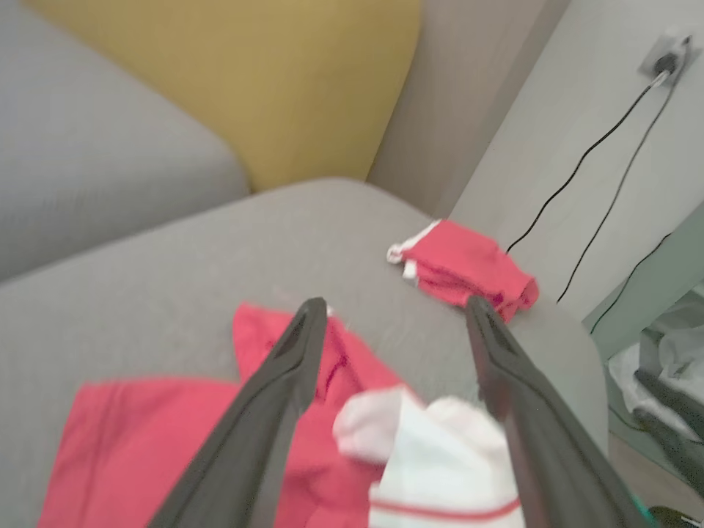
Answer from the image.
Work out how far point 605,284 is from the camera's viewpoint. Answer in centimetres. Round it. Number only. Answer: 94
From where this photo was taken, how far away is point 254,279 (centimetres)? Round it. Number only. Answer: 33
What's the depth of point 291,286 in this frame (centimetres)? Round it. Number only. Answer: 34
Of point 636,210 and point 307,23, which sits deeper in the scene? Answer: point 636,210
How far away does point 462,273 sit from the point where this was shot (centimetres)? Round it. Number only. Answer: 38
